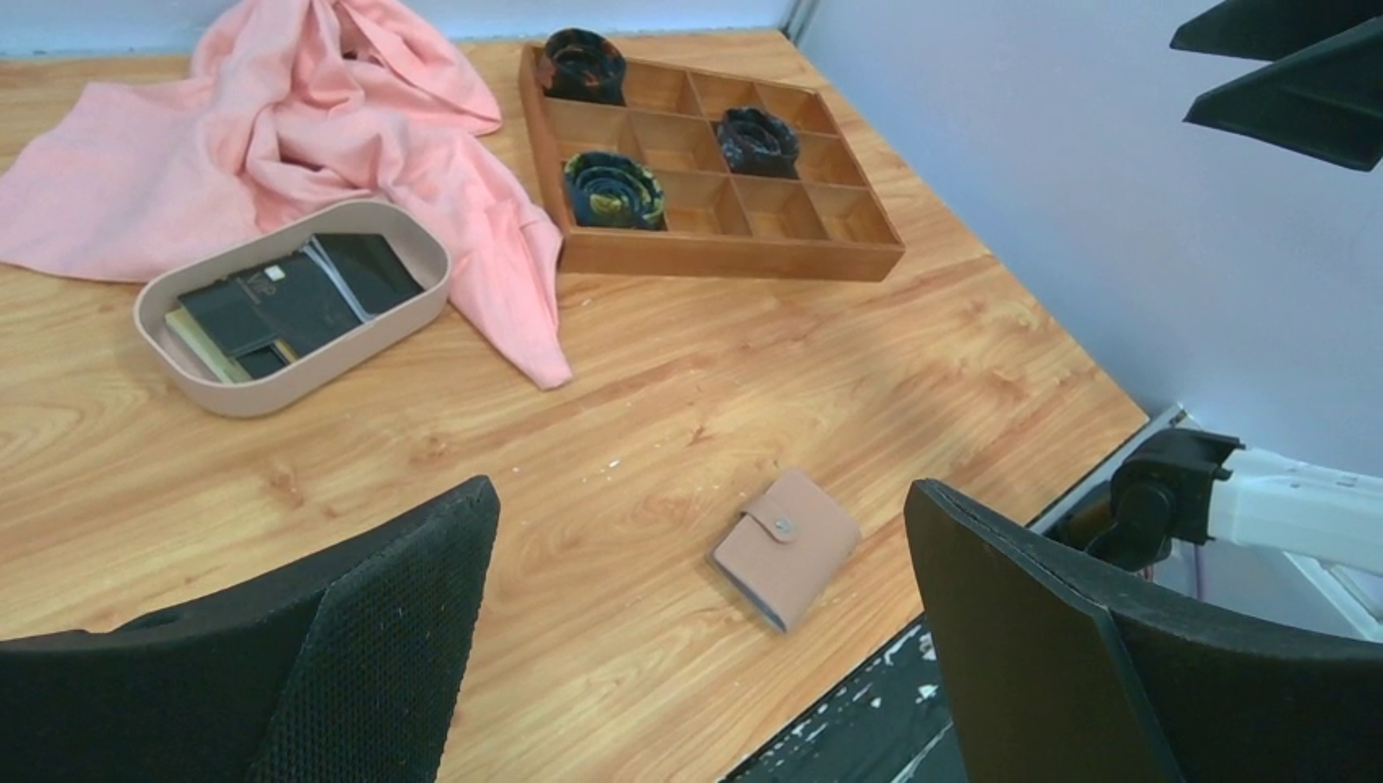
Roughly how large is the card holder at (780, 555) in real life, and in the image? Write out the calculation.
Actual span ≈ 7.8 cm
Edge pixels: (744, 508), (826, 583)
Span in the image = sqrt((826 - 744)^2 + (583 - 508)^2) = 111 px
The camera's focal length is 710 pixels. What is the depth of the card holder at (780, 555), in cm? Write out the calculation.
Depth = focal length * actual span / span in the image = 710 * 7.8 / 111 = 49.9 cm
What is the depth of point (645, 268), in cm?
62.2
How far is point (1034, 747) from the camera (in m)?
0.091
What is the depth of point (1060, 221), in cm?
83.2
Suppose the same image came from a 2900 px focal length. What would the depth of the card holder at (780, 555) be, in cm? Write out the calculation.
Depth = focal length * actual span / span in the image = 2900 * 7.8 / 111 = 203.8 cm
